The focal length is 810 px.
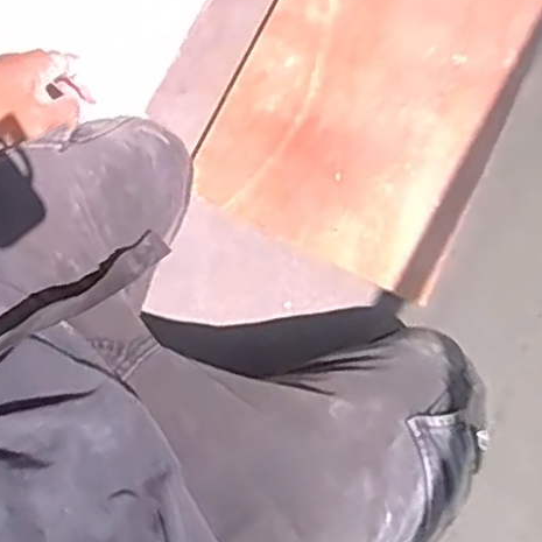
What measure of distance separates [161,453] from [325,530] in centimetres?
12.1

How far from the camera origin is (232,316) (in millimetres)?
822

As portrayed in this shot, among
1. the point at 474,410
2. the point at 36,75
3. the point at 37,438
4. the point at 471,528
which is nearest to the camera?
the point at 37,438

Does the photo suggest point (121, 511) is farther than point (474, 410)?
No

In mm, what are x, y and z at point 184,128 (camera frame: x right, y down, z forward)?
(-90, -149, 833)

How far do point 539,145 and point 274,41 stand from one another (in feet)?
0.951

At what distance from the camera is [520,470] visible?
80.4cm

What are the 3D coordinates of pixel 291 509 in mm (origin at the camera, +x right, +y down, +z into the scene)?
(12, 156, 551)

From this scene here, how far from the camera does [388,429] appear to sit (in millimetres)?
606

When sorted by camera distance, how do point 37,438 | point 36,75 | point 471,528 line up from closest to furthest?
point 37,438 → point 36,75 → point 471,528

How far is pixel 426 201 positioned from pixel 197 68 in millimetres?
274

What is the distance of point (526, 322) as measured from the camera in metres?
0.825

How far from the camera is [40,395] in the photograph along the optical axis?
50.3 cm

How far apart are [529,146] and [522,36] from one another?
11.8cm

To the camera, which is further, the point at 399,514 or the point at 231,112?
the point at 231,112

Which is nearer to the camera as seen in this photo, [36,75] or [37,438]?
[37,438]

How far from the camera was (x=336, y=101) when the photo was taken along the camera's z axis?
842 mm

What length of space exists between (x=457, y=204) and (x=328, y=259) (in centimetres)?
14.3

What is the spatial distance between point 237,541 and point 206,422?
82 millimetres

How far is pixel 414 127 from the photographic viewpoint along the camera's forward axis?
84.2 centimetres

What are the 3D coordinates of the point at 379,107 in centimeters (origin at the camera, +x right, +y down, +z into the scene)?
(11.1, -16.9, 84.5)

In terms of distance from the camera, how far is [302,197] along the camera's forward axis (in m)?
0.826

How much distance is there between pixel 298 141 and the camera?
83.6 centimetres
